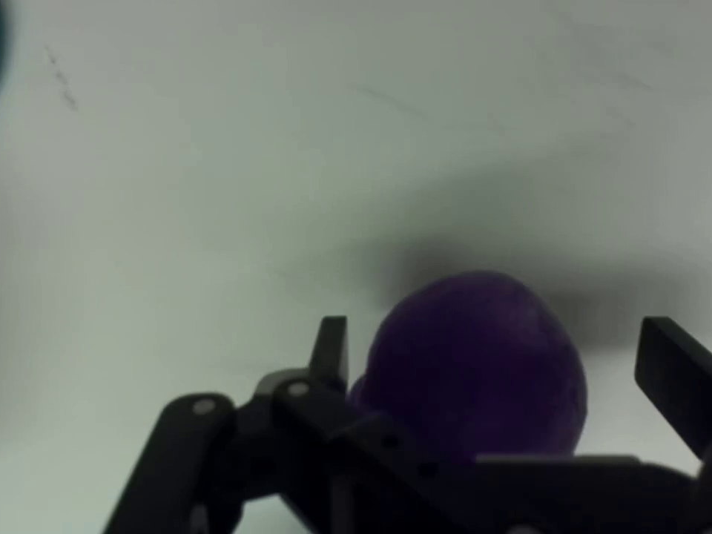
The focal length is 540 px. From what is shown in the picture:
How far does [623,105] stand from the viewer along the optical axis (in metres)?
0.159

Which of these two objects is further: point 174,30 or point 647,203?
point 174,30

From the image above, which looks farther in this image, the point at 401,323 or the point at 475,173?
the point at 475,173

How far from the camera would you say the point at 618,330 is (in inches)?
6.83

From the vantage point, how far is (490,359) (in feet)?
0.454

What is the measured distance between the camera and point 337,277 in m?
0.195

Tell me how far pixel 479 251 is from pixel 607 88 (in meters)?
0.062

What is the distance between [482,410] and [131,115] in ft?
0.524

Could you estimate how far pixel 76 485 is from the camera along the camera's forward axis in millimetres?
247

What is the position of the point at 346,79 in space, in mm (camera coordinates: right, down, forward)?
(-3, -62, 179)

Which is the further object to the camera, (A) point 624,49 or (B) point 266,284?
(B) point 266,284

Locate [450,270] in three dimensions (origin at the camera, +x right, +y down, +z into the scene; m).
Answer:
(0.032, 0.001, 0.184)

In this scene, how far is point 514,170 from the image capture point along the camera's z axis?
171 millimetres

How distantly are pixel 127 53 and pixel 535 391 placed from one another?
177 mm

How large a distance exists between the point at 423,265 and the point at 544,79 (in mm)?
70

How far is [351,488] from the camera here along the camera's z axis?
96 millimetres

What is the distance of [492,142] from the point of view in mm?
172

